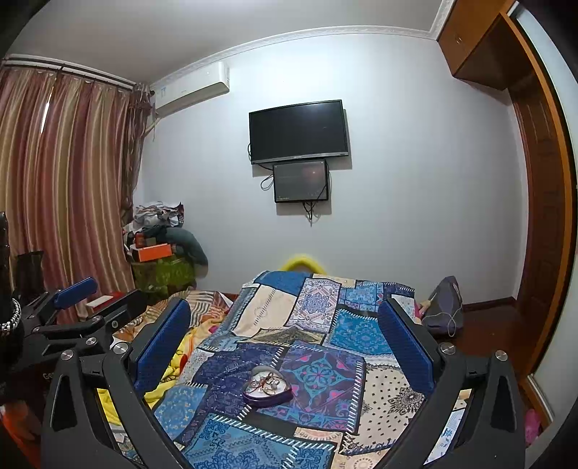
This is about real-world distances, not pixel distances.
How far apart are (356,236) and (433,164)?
0.84 m

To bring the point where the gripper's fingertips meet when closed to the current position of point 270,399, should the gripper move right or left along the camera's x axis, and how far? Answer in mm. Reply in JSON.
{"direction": "left", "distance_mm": 24}

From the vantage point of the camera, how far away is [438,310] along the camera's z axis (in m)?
1.23

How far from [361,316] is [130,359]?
861 mm

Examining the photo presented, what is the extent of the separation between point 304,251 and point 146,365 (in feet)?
5.45

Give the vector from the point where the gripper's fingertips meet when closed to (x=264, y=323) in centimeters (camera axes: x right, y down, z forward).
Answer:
(-6.6, 27.7, 65.5)

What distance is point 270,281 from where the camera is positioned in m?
0.99

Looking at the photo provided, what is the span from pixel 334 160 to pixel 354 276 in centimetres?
89.5

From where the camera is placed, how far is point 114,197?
1642mm

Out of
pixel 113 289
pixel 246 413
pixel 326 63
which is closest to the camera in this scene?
pixel 246 413

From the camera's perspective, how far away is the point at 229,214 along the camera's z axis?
6.044 feet

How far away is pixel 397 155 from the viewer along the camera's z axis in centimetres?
139.4

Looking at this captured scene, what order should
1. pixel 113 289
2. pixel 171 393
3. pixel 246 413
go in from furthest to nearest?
pixel 113 289
pixel 171 393
pixel 246 413

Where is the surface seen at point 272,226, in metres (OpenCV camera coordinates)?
(-0.077, -0.094, 1.759)

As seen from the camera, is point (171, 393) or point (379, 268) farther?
point (379, 268)

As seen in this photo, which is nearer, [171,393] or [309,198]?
[171,393]

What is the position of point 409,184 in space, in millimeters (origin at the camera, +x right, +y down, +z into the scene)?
(927, -398, 1407)

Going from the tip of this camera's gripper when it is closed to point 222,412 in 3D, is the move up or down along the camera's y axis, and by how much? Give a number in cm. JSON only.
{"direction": "down", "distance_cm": 30.4}

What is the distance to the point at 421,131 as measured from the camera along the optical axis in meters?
1.30

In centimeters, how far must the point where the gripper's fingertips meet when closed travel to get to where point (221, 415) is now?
37.9

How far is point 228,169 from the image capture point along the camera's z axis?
1781 mm

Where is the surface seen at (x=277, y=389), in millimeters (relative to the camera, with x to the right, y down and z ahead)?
(-8, 313, 385)

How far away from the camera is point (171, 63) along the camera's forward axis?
158.9cm

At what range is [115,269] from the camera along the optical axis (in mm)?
1560

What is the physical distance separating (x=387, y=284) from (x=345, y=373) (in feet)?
1.96

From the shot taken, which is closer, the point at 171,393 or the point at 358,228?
the point at 171,393

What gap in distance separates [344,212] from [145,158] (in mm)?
2149
